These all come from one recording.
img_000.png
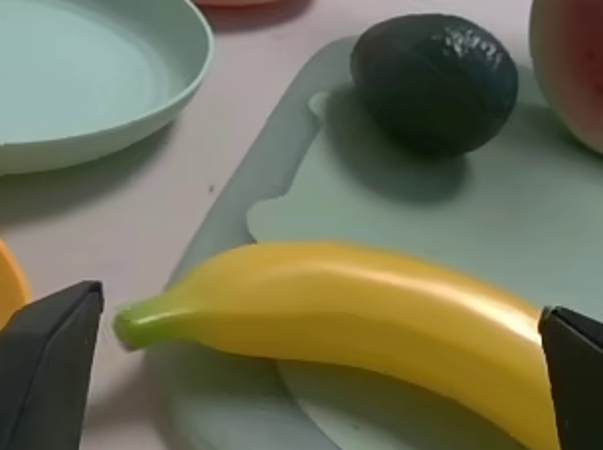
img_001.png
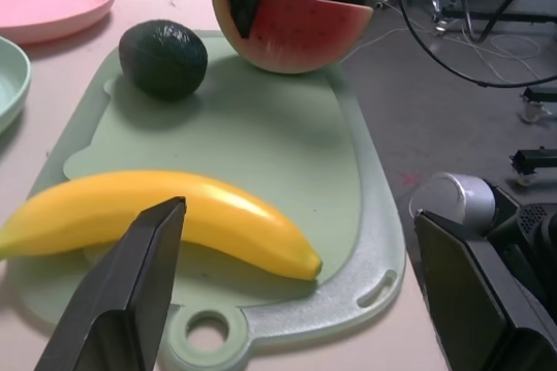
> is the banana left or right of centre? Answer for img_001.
Left
